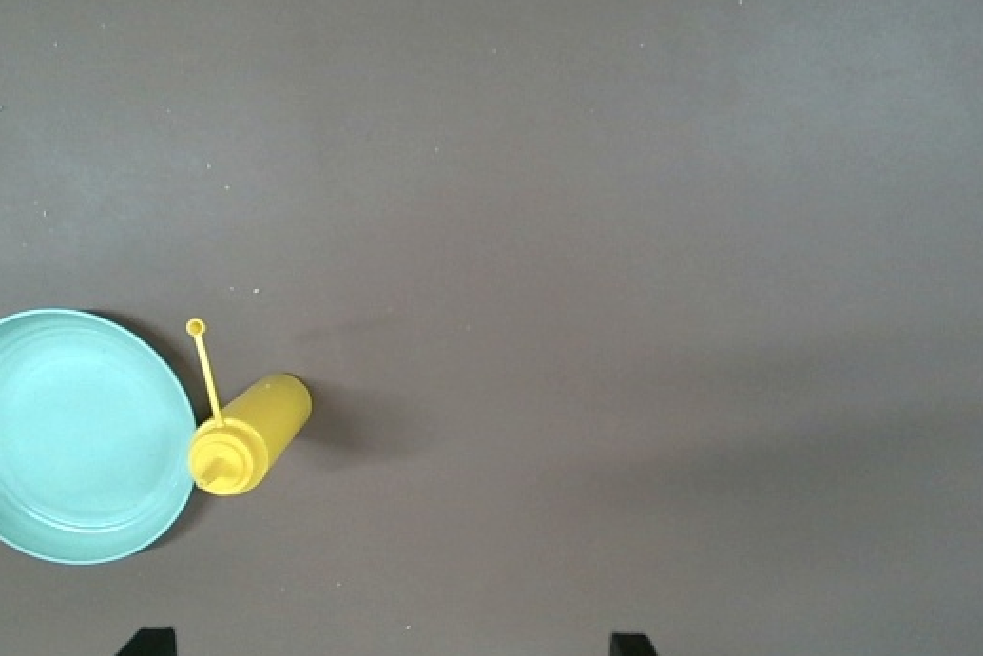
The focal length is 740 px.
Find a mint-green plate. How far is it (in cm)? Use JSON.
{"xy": [61, 417], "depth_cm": 56.5}
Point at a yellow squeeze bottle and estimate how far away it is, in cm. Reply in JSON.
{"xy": [240, 443], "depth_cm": 42.2}
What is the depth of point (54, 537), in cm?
57.5
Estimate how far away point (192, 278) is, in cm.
54.8
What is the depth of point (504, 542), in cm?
58.5
